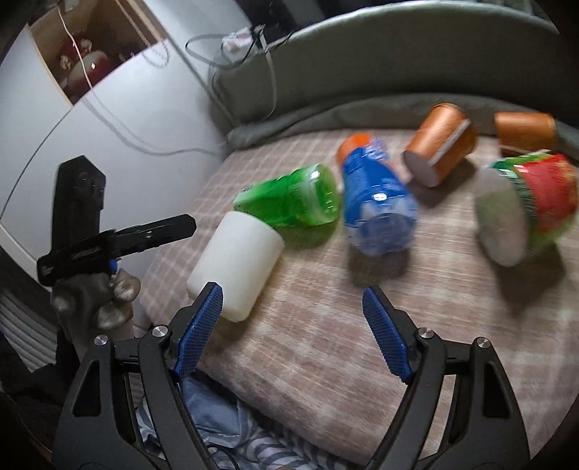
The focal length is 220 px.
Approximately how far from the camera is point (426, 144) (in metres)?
0.186

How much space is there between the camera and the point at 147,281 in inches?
14.66

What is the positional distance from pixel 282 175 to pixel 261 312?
229mm

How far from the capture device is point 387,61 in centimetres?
25.0

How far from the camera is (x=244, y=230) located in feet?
0.706

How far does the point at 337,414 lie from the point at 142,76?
695mm

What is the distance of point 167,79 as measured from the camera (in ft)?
1.352

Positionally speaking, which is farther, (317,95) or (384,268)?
(317,95)

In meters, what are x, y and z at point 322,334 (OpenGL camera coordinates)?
(0.027, -0.092, -0.177)

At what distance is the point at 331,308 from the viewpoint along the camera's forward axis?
0.190 meters

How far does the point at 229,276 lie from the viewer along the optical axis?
0.196m

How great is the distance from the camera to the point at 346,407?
127 mm

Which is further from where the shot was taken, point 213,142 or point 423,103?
point 213,142

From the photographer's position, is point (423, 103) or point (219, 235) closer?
point (219, 235)

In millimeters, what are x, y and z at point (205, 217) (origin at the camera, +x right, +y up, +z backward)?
(-157, 21, -390)

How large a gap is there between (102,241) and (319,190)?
0.644 feet

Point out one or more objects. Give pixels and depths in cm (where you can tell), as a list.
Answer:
- white cup (236, 261): 20.3 cm
- blue bottle (375, 209): 15.7 cm
- red-green can (524, 206)

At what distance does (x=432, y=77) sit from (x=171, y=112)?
1.864ft
